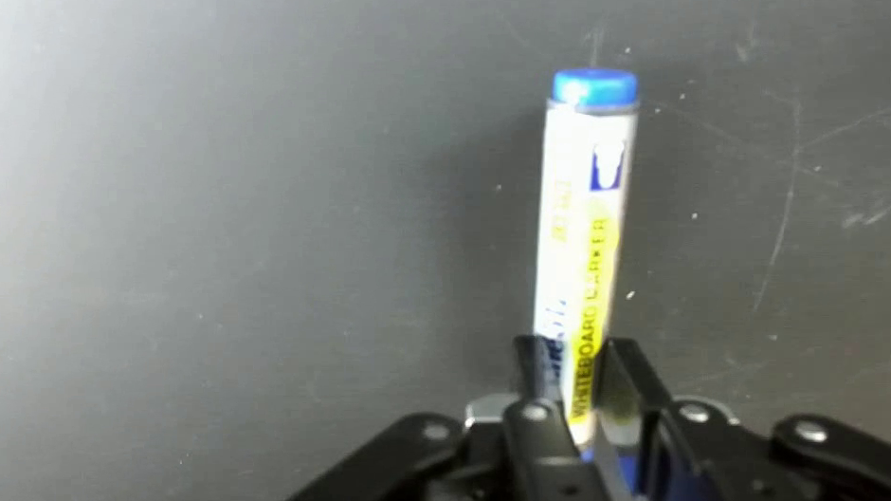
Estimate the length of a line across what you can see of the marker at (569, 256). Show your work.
Real size ≈ 1.8 cm
Opposite edges: (538, 253), (616, 262)
Size in pixels = √((616 − 538)² + (262 − 253)²) = 79 px
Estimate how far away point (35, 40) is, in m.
0.166
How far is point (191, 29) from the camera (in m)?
0.168
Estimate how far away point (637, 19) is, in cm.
17.2
